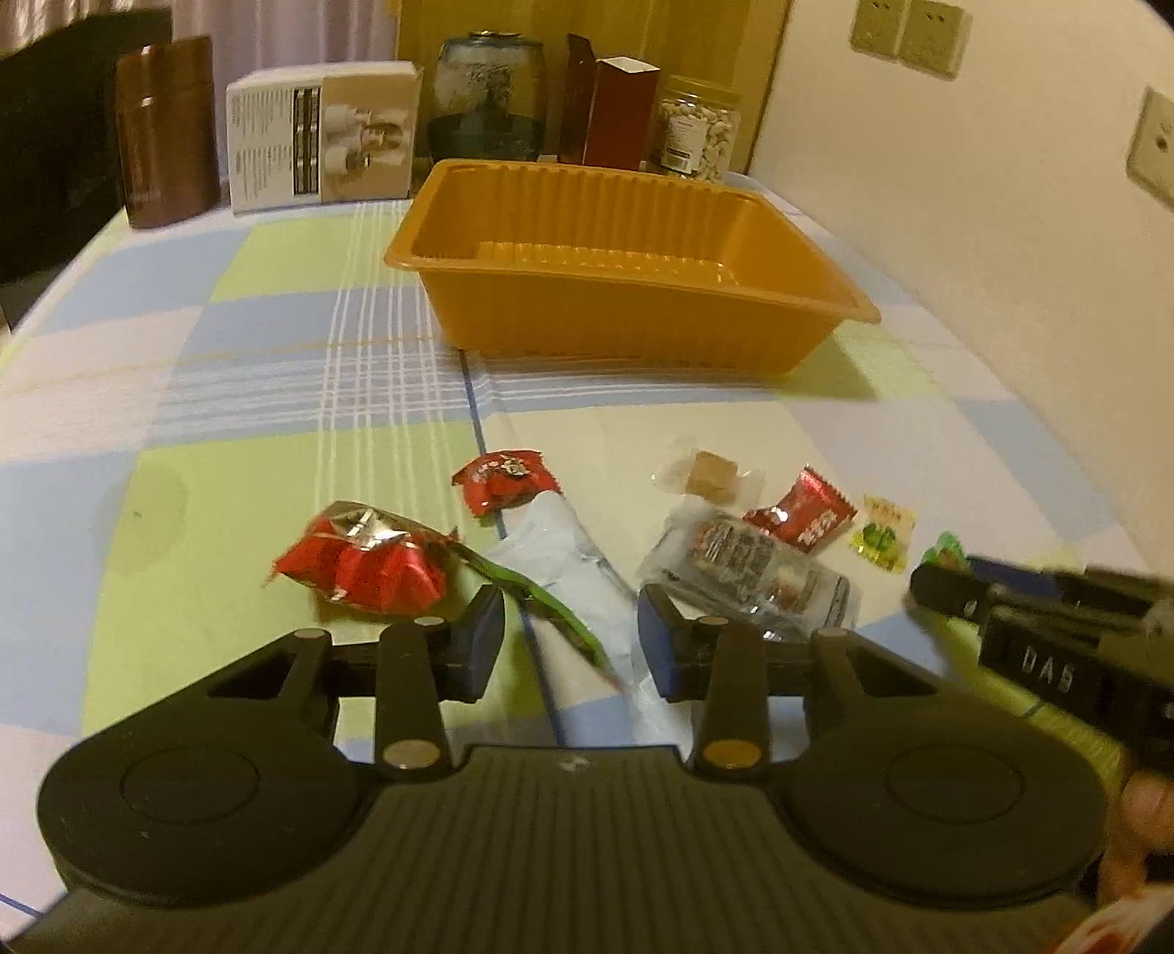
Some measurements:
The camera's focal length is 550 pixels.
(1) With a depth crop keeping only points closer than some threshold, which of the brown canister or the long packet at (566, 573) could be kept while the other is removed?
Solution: the long packet
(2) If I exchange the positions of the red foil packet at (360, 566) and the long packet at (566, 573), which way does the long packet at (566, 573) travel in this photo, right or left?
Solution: left
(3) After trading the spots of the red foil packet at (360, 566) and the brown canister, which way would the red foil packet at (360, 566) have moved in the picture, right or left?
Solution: left
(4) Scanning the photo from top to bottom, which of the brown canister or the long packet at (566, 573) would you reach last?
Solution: the long packet
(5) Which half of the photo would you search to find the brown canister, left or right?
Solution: left
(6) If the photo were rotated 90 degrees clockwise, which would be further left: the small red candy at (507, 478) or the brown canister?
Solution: the small red candy
